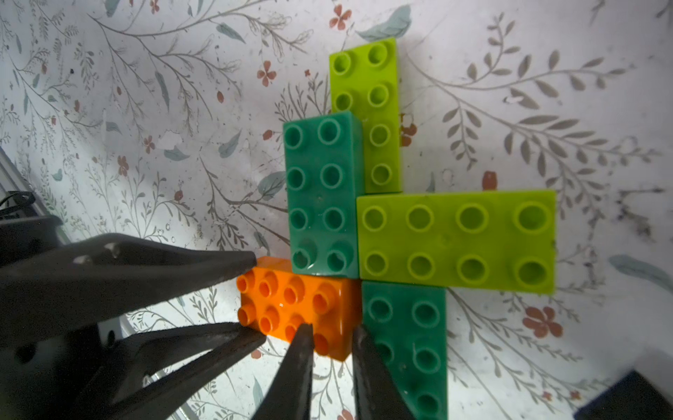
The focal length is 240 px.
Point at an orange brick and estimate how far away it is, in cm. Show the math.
Location: (286, 299)
Endpoints: (287, 341), (306, 275)
Size in pixels = sqrt((306 - 287)**2 + (341 - 275)**2) = 69 px
Real size ~ 3.2 cm
Depth = focal length * real size / size in pixels = 240 * 3.2 / 69 = 11.1 cm
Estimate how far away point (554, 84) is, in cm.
9.7
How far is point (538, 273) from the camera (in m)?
0.07
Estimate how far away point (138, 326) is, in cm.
23.7
